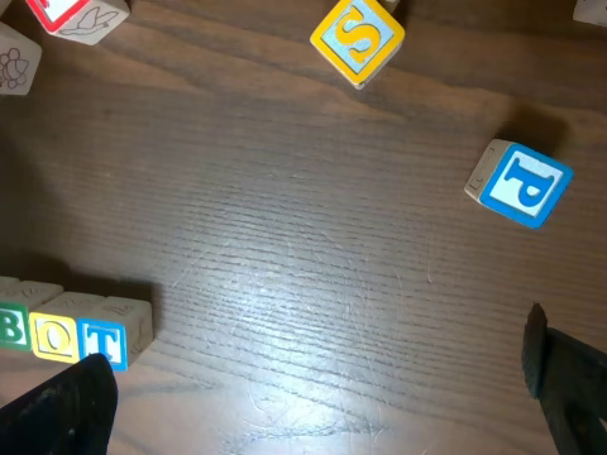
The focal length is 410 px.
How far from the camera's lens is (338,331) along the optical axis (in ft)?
0.786

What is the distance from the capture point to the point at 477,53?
191mm

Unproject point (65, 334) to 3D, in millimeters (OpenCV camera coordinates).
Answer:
(-136, 61, 234)

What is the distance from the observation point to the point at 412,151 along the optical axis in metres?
0.207

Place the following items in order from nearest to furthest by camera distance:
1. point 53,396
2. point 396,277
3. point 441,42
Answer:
point 53,396, point 441,42, point 396,277

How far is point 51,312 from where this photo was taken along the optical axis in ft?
0.776

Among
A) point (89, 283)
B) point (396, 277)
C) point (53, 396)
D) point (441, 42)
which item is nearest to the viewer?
point (53, 396)

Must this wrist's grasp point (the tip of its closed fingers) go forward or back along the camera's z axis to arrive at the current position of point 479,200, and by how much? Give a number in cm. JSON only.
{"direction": "forward", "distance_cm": 8.5}

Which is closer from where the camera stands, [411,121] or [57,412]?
[57,412]

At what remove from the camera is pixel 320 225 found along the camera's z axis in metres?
0.224

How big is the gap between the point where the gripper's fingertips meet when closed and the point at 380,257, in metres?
0.136

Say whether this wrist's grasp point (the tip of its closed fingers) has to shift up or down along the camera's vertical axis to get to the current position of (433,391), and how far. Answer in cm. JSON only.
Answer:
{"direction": "down", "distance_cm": 6.2}

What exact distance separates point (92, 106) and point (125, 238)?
7.6cm

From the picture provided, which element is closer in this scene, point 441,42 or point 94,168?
point 441,42

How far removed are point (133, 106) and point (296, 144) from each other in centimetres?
9.2

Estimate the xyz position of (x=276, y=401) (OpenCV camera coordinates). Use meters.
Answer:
(-0.017, 0.110, 0.259)

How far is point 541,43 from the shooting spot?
0.186m

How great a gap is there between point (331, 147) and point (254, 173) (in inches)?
1.74

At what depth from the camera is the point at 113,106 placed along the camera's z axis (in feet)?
0.740

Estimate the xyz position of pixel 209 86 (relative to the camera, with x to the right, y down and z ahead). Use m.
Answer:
(-0.049, -0.074, 0.215)

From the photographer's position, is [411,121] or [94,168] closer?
[411,121]

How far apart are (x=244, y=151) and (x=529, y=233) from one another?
6.07 inches

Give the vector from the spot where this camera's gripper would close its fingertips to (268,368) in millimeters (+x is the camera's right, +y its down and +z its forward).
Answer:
(-22, 53, 159)

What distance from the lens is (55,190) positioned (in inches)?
9.64

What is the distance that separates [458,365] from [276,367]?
0.352ft

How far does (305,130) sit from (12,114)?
6.77 inches

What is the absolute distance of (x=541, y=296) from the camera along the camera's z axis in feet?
0.707
